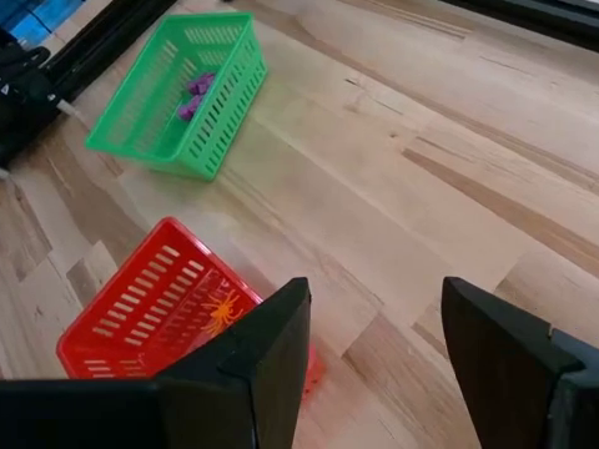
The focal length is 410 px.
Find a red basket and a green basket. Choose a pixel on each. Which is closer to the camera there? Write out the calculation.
Red basket: pixel (174, 298), depth ≈ 30.1 cm
Green basket: pixel (204, 43), depth ≈ 38.1 cm
Depths: 30.1 < 38.1
Answer: red basket
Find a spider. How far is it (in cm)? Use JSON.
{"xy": [220, 307], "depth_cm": 29.1}
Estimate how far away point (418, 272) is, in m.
0.26
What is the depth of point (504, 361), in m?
0.07
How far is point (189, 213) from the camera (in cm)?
34.9
